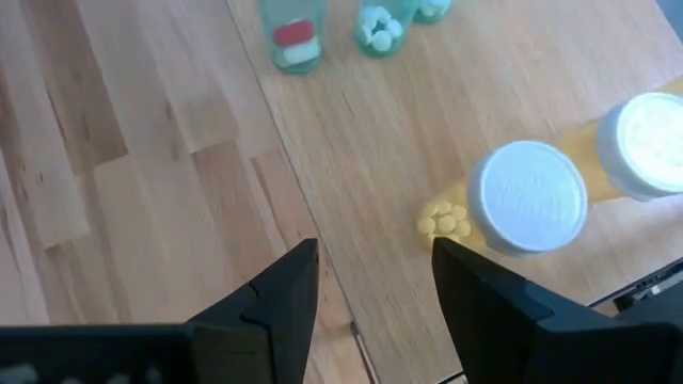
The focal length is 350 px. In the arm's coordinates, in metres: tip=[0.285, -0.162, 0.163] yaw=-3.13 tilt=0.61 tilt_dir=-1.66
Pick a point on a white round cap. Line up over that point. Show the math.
White round cap: at (527, 196)
Spot straight below the gripper: (371, 255)
Gap right in the picture ≈ 0.027 m
Gap up in the picture ≈ 0.010 m
Picture right, in the arm's axes = (cos(yaw), sin(yaw)) = (cos(-3.13), sin(-3.13)) = (-1.000, -0.012)
Picture up, in the arm's axes = (-sin(yaw), cos(yaw)) = (0.012, -1.000)
Move = gap right · picture right + gap up · picture up = 0.027 · (-1.000, -0.012) + 0.010 · (0.012, -1.000) = (-0.027, -0.010) m
Goal = tip + move = (0.285, -0.162) + (-0.027, -0.010) = (0.258, -0.172) m
Distance to move = √((-0.027)² + (-0.010)²) = 0.029 m
Already lined up (within 0.02 m)? 0.029 ≥ 0.02, so no
